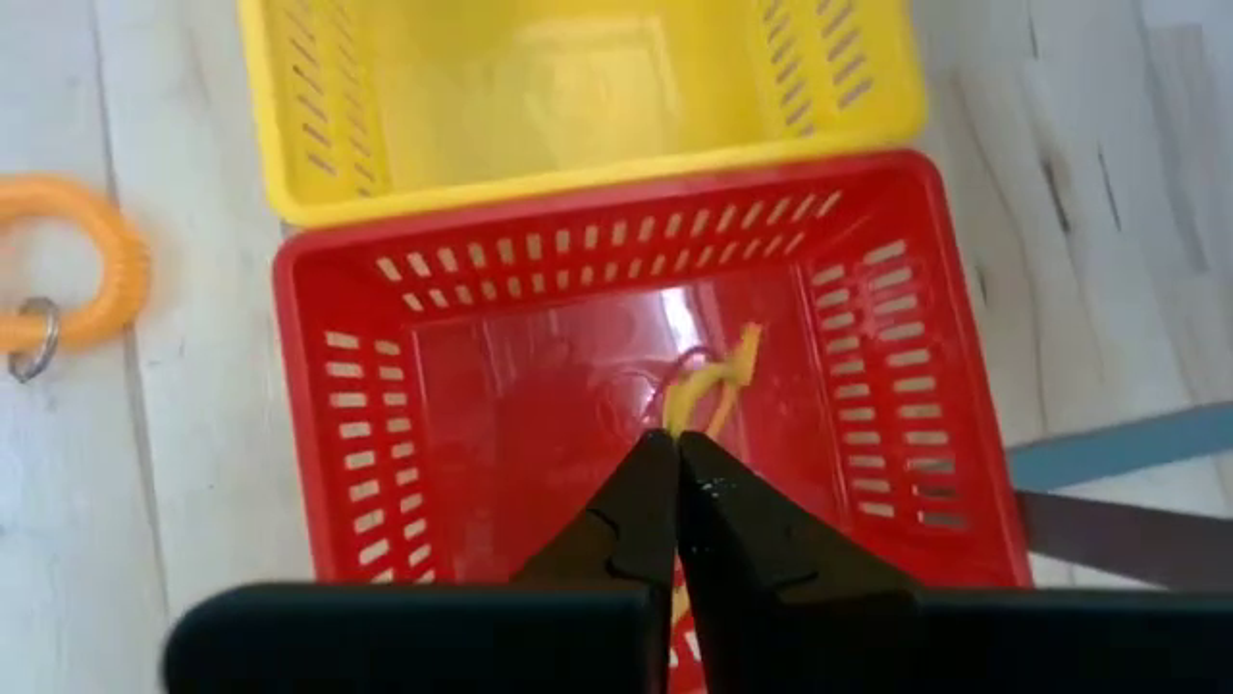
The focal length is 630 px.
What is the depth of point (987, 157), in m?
0.22
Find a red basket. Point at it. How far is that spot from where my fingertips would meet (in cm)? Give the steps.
Where the fingertips would meet: at (678, 455), depth ≈ 10.9 cm
Red basket: at (494, 324), depth ≈ 18.7 cm
Forward = object depth − fingertip depth = 18.7 − 10.9 = 7.8 cm
Right of the fingertips ≈ -4.7 cm
Down from the fingertips ≈ -2.6 cm
Straight-line distance = √(forward² + right² + down²) = √(7.8² + (-4.7)² + (-2.6)²) = 9.5 cm
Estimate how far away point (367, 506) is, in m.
0.14
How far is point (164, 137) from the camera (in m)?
0.18
